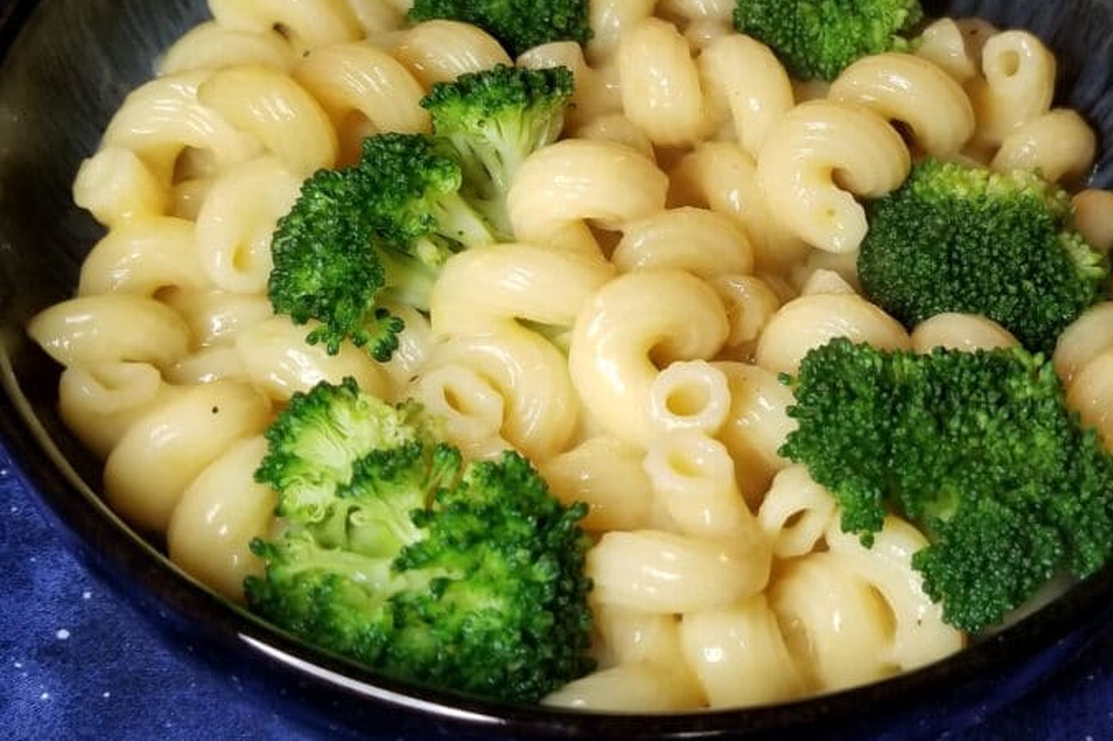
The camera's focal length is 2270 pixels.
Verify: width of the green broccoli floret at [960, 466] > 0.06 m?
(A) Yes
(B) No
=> (B)
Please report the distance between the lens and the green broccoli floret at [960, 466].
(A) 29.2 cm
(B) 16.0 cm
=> (A)
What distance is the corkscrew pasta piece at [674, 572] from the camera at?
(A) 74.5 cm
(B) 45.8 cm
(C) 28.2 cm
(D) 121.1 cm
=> (C)
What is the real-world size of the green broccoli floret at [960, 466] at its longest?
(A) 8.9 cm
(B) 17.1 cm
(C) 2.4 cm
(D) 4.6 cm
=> (D)
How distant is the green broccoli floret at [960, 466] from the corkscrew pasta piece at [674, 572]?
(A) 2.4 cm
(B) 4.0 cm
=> (B)
